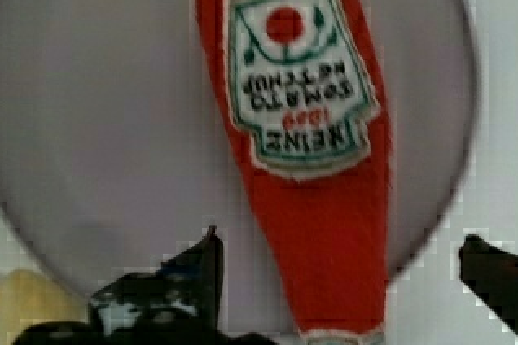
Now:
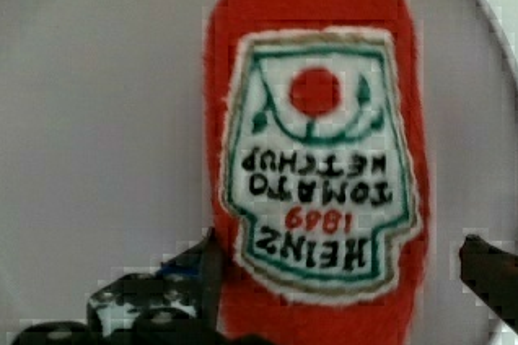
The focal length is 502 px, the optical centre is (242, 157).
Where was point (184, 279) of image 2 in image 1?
on the gripper
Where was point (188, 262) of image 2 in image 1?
on the gripper
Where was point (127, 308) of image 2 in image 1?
on the gripper
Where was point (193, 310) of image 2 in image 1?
on the gripper
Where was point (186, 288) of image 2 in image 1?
on the gripper
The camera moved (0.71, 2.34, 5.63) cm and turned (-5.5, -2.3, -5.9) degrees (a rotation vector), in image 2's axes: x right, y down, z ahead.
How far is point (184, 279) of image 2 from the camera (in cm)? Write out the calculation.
Same point in image 1: it moves with the camera, so can't triangulate
Estimated depth ≈ 12.0 cm
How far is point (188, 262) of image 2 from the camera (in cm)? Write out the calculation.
Same point in image 1: it moves with the camera, so can't triangulate
Estimated depth ≈ 13.2 cm
